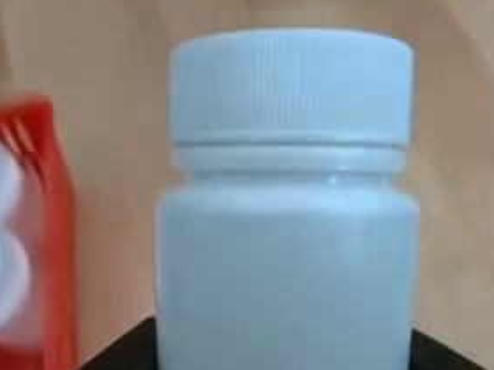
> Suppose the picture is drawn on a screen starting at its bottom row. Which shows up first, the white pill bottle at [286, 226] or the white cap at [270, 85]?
The white pill bottle.
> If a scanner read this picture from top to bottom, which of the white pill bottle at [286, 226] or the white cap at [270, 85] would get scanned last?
The white pill bottle.
